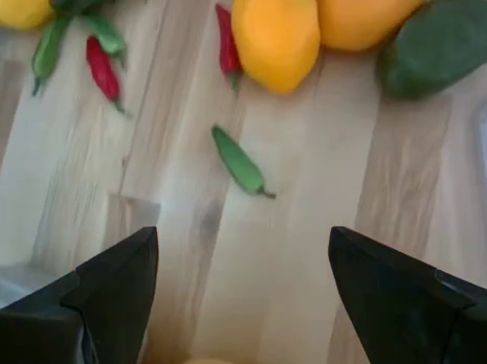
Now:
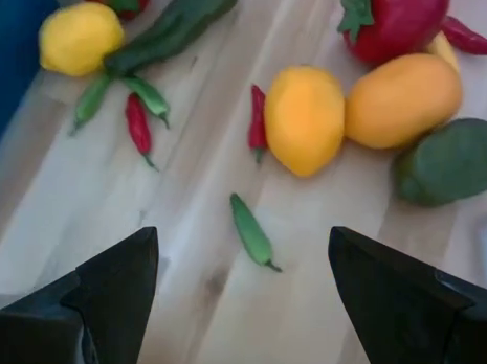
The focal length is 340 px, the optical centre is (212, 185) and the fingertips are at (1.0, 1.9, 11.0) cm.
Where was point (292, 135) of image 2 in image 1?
[266, 51]
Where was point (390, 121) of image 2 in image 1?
[368, 14]
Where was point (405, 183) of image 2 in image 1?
[392, 79]
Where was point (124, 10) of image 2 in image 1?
out of view
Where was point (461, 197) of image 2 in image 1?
[454, 79]
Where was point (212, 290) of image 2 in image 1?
[208, 229]
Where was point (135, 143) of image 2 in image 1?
[102, 90]
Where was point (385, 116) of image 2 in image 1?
[363, 9]
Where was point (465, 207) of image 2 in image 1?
[460, 94]
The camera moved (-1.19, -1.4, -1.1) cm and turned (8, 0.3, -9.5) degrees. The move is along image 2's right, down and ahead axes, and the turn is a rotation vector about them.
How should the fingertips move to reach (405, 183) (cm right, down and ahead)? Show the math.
Match in image 1: (392, 79)
Lens distortion: small
With the camera's turn undone = (392, 79) rotated by (-8, -0.3, 9.5) degrees = (396, 159)
Parallax in y = 159 - 183 = -24 px
Pixels from centre = 159 - 185 = -26 px
Depth = (focal length * move down - pixels from centre * move ahead) / parallax = (340 * (-1.4) - (-26) * (-1.1)) / (-24) = (-476 - 28.6) / (-24) = -504.6 / (-24) = 21.0 cm
Right of the camera = (x - centre x) * depth / focal length = (405 - 212) * 21.0 / 340 = 11.9 cm
Down from the camera = (y - centre y) * depth / focal length = (183 - 185) * 21.0 / 340 = -0.1 cm
From the fingertips = (right, down, depth) - fingertips = (11.9, -0.1, 21.0) - (1.0, 1.9, 11.0) = (10.9, -2.0, 10.0) cm
Between the fingers? no
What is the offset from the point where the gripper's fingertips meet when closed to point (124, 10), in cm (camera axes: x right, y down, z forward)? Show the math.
Match in image 1: out of view, so can't triangulate
Depth by eye ~ 28.1 cm
Right of the camera ~ -7.4 cm
Down from the camera ~ -14.6 cm
From the fingertips = (right, down, depth) - fingertips = (-7.4, -14.6, 28.1) - (1.0, 1.9, 11.0) = (-8.4, -16.5, 17.1) cm
Between the fingers? no
